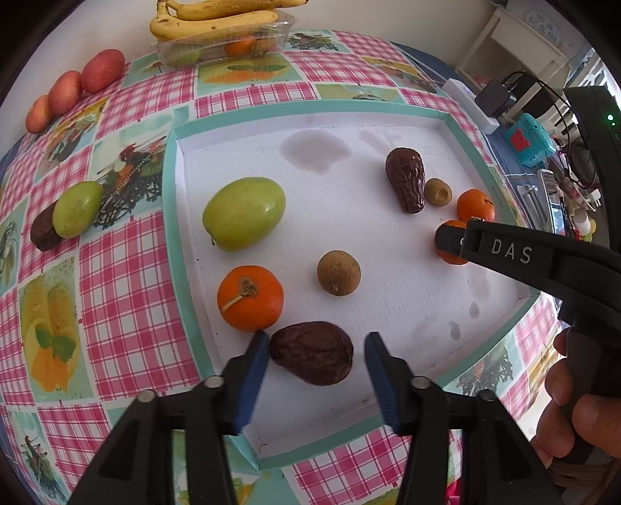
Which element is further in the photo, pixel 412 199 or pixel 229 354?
pixel 412 199

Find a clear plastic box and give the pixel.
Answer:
(232,42)

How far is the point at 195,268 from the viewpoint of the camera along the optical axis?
132mm

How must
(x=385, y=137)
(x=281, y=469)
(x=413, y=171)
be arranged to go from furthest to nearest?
(x=385, y=137), (x=413, y=171), (x=281, y=469)

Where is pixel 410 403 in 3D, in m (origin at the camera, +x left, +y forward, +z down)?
(-0.030, 0.063, 0.041)

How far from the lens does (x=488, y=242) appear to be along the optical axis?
0.072 metres

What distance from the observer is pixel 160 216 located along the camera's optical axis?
138 mm

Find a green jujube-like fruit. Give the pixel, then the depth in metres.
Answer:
(244, 212), 0.111 metres

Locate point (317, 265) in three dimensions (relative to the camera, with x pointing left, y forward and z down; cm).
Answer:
(-0.2, 14.8, -0.5)

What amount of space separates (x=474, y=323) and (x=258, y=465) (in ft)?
0.609

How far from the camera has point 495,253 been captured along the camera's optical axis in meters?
0.069

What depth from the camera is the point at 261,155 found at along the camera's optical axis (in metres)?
0.161

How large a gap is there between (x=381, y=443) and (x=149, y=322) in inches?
6.68

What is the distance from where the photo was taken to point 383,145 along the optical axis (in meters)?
0.188

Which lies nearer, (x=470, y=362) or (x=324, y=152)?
(x=470, y=362)

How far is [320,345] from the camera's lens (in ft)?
0.349

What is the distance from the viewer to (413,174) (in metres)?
0.154

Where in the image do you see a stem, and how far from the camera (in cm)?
[233, 302], 10.5 cm

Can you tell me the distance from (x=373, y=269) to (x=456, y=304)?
0.254 ft

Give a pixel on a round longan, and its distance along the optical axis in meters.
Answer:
[338,272], 0.128 meters

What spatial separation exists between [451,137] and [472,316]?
0.644 feet
